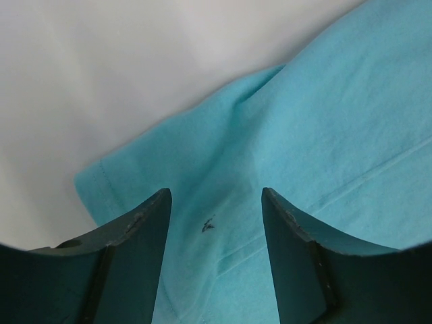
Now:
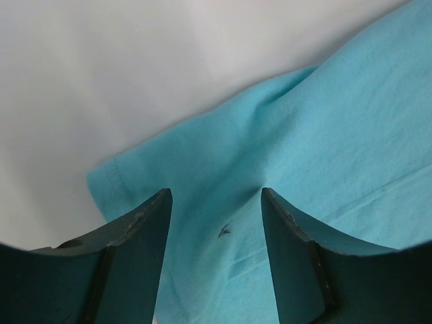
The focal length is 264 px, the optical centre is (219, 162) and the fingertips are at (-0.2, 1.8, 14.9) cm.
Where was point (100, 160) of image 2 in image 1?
[87, 162]
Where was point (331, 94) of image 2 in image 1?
[302, 85]
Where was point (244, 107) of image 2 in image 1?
[223, 103]
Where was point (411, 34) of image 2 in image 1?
[378, 23]
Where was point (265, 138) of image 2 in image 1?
[242, 132]
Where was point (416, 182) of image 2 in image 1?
[401, 166]
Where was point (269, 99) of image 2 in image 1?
[245, 94]
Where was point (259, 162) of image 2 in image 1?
[238, 155]
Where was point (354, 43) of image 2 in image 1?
[321, 35]
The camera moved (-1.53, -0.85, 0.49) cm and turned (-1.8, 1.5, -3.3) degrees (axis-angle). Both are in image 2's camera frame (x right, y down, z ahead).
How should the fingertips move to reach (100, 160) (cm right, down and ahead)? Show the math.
In image 1: (87, 162)
Lens distortion: small
Without the rotation = (87, 162) rotated by (1.8, -1.5, 3.3) degrees = (79, 146)
Shift in x = 79 - 100 = -21 px
Pixels from centre = 79 - 219 = -140 px
Depth = (focal length × move right - pixels from centre × move ahead) / shift = (264 × (-1.53) - (-140) × 0.49) / (-21) = (-403.92 - (-68.6)) / (-21) = -335.32 / (-21) = 16.0 cm
Right of the camera = (x - centre x) × depth / focal length = (100 - 219) × 16.0 / 264 = -7.2 cm
Down from the camera = (y - centre y) × depth / focal length = (160 - 162) × 16.0 / 264 = -0.1 cm
Offset = (right, down, depth) - fingertips = (-7.2, -0.1, 16.0) - (-0.2, 1.8, 14.9) = (-7.0, -1.9, 1.1) cm
Between the fingers? no
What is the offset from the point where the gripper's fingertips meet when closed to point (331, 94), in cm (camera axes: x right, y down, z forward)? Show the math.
In image 1: (302, 85)
Lens distortion: small
Without the rotation = (302, 85) rotated by (1.8, -1.5, 3.3) degrees = (300, 81)
Shift in x = 300 - 331 = -31 px
Pixels from centre = 300 - 219 = 81 px
Depth = (focal length × move right - pixels from centre × move ahead) / shift = (264 × (-1.53) - 81 × 0.49) / (-31) = (-403.92 - 39.69) / (-31) = -443.61 / (-31) = 14.3 cm
Right of the camera = (x - centre x) × depth / focal length = (331 - 219) × 14.3 / 264 = 6.1 cm
Down from the camera = (y - centre y) × depth / focal length = (94 - 162) × 14.3 / 264 = -3.7 cm
Offset = (right, down, depth) - fingertips = (6.1, -3.7, 14.3) - (-0.2, 1.8, 14.9) = (6.3, -5.5, -0.6) cm
Between the fingers? no
